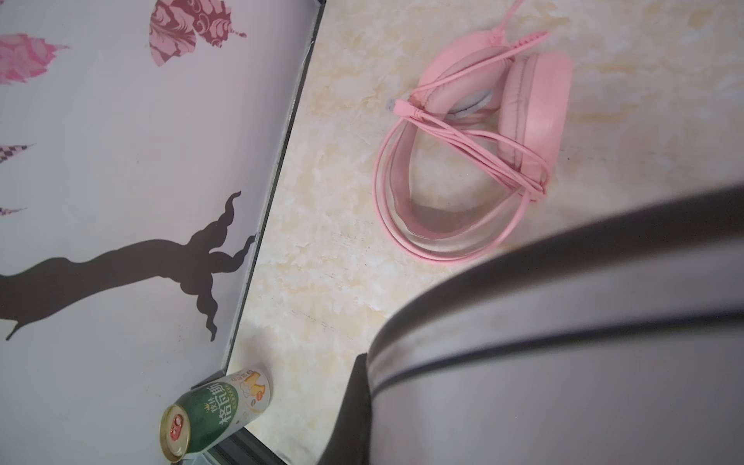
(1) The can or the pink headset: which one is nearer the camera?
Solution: pink headset
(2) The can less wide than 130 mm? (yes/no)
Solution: Yes.
